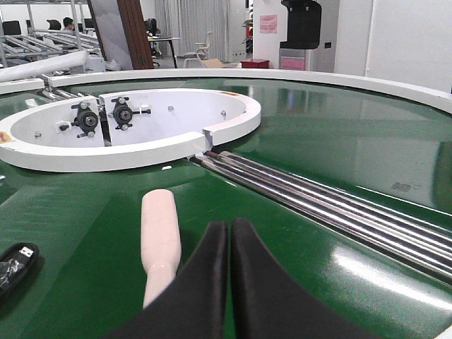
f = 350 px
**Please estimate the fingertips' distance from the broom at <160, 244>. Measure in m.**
Right now, the broom at <160, 244> is 0.217 metres from the gripper tips.

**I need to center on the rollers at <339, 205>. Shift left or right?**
To line up with the rollers at <339, 205>, the gripper must shift right.

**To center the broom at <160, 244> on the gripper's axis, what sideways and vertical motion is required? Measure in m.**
The alignment correction needed for the broom at <160, 244> in the gripper's own frame is 0.059 metres to the left and 0.120 metres down.

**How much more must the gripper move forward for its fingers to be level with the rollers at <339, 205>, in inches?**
Looking down the gripper's axis, the fingertips are behind the rollers at <339, 205> by 13.3 inches.

